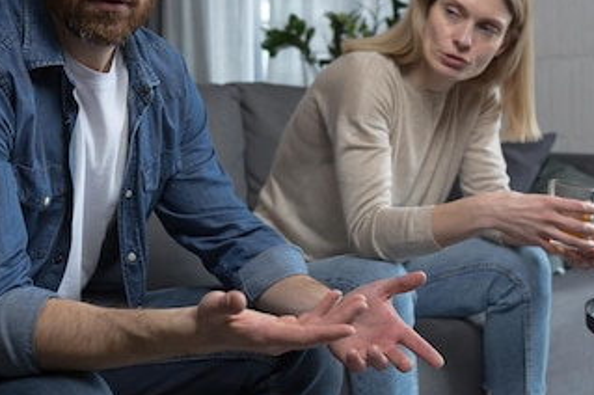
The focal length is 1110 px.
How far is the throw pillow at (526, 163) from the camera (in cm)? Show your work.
Edge pixels: (556, 134), (512, 189)
True size ≈ 17.6 cm
Size in pixels = √((556 − 512)² + (189 − 134)²) = 70 px
Distance = focal length × true size ÷ size in pixels = 1110 × 17.6 ÷ 70 = 279.1 cm
